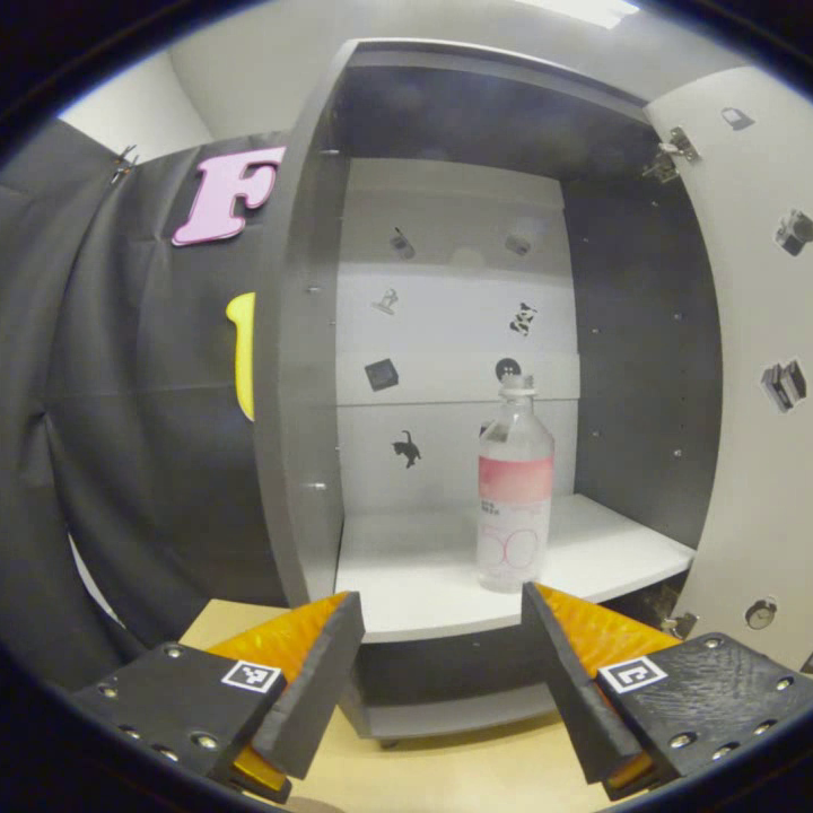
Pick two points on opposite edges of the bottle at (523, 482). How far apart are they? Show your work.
Actual size ≈ 5.7 cm
Edge pixels: (479, 481), (553, 483)
Size in the image = √((553 − 479)² + (483 − 481)²) = 74 px
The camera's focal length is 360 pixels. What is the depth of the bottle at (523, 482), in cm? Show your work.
Depth = focal length × actual size / size in the image = 360 × 5.7 / 74 = 27.7 cm
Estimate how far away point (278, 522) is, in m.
0.17
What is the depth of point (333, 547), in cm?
32.2
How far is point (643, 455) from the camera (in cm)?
38.9
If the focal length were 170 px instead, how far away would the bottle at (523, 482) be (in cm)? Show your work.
Depth = focal length × actual size / size in the image = 170 × 5.7 / 74 = 13.1 cm
